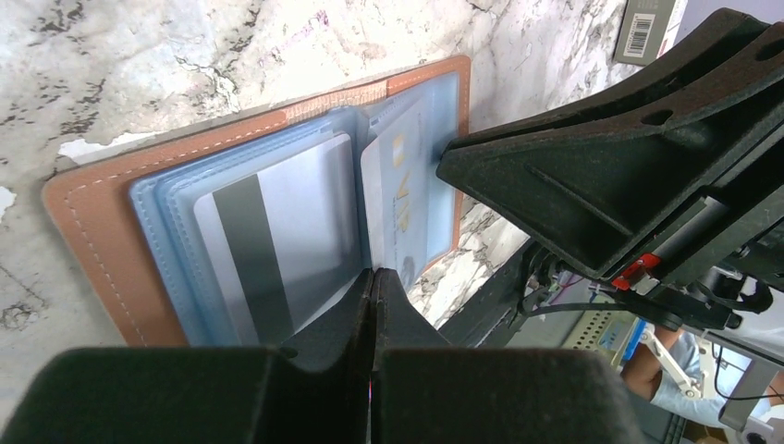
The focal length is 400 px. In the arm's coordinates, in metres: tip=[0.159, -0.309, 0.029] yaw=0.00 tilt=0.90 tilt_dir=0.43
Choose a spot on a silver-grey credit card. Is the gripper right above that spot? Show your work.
Silver-grey credit card: pixel (305, 213)
Spot straight below the gripper: (338, 255)
Offset right in the picture ≈ -0.020 m
Offset up in the picture ≈ 0.031 m
Picture right, in the arm's axes = (cos(yaw), sin(yaw)) = (cos(0.00), sin(0.00)) = (1.000, 0.000)
Picture up, in the arm's axes = (-sin(yaw), cos(yaw)) = (0.000, 1.000)
Move = offset right × picture right + offset up × picture up = -0.020 × (1.000, 0.000) + 0.031 × (0.000, 1.000) = (-0.020, 0.031) m
Target = tip + move = (0.159, -0.309) + (-0.020, 0.031) = (0.139, -0.278) m
Distance to move = √((-0.020)² + 0.031²) = 0.037 m
Lined up (within 0.02 m)? 0.037 ≥ 0.02, so no
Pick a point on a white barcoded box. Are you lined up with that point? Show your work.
White barcoded box: pixel (653, 27)
Spot straight below the gripper: (338, 255)
Offset right in the picture ≈ 0.321 m
Offset up in the picture ≈ 0.068 m
Picture right, in the arm's axes = (cos(yaw), sin(yaw)) = (cos(0.00), sin(0.00)) = (1.000, 0.000)
Picture up, in the arm's axes = (-sin(yaw), cos(yaw)) = (0.000, 1.000)
Move = offset right × picture right + offset up × picture up = 0.321 × (1.000, 0.000) + 0.068 × (0.000, 1.000) = (0.321, 0.068) m
Target = tip + move = (0.159, -0.309) + (0.321, 0.068) = (0.480, -0.241) m
Distance to move = √(0.321² + 0.068²) = 0.328 m
Lined up (within 0.02 m)? 0.328 ≥ 0.02, so no
